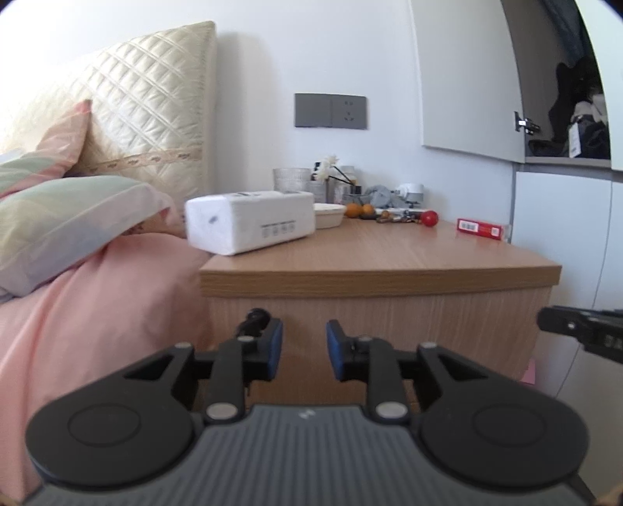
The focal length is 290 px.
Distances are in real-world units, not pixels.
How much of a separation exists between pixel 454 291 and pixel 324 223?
0.781 ft

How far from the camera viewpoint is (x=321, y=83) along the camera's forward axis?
60.5cm

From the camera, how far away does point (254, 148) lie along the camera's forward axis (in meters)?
0.641

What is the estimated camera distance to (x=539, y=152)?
0.581 m

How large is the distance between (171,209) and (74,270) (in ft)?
0.599

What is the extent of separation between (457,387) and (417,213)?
0.495m

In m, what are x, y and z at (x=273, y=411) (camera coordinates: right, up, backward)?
(-0.008, -0.035, -0.059)

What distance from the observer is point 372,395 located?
66mm

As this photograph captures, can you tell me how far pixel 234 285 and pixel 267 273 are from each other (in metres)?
0.031

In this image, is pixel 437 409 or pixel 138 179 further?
pixel 138 179

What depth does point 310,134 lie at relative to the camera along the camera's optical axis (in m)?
0.640

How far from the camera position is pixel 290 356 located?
0.273 m

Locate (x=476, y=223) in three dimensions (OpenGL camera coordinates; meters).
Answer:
(0.273, 0.058, -0.410)

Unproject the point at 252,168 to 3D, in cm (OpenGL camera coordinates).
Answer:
(-13.4, 21.5, -65.3)

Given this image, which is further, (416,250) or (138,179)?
(138,179)

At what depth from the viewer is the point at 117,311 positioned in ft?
0.785

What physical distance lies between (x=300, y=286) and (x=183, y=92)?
0.503 m

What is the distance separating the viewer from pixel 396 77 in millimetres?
604

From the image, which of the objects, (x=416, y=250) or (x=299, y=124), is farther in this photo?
(x=299, y=124)

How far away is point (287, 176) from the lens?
55.5 centimetres

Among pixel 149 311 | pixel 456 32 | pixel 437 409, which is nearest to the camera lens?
pixel 437 409

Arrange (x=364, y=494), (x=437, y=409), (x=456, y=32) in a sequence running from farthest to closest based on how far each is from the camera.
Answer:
(x=456, y=32), (x=437, y=409), (x=364, y=494)

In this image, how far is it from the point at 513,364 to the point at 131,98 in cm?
82.5
